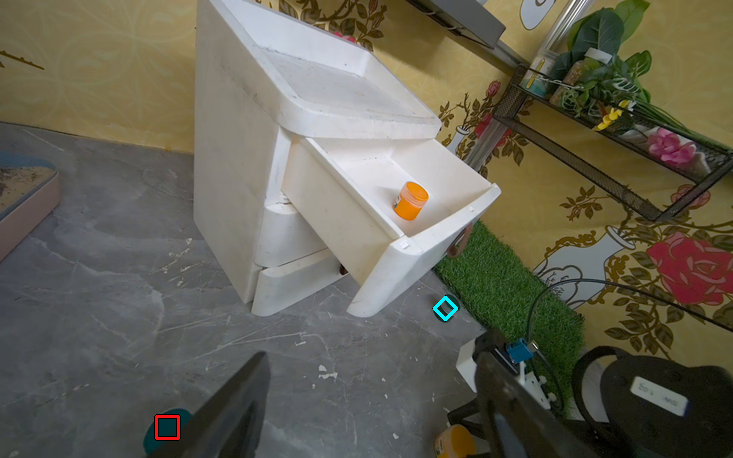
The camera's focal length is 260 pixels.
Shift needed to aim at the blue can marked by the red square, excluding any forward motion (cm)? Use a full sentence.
The in-plane displacement between the gripper axis and the blue can marked by the red square amounts to 15.8 cm to the left and 13.6 cm down.
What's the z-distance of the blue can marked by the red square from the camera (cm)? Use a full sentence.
Along the camera's viewing axis, the blue can marked by the red square is 20.0 cm out.
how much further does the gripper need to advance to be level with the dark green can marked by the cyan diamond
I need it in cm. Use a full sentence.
The axial distance from the jaws to the dark green can marked by the cyan diamond is 26.4 cm.
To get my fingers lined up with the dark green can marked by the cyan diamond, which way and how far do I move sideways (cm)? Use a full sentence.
Seen from the wrist camera, the dark green can marked by the cyan diamond is offset from the fingertips by 13.2 cm to the right.
